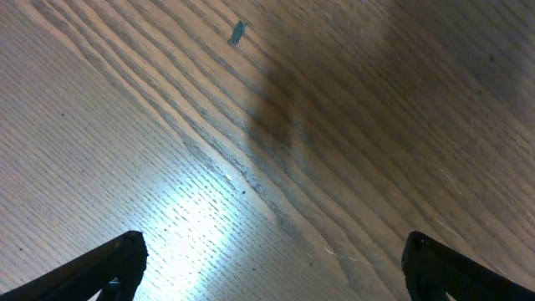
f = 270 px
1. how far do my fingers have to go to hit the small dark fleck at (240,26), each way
1.7 centimetres to the left; 6.8 centimetres up; 10.9 centimetres forward.
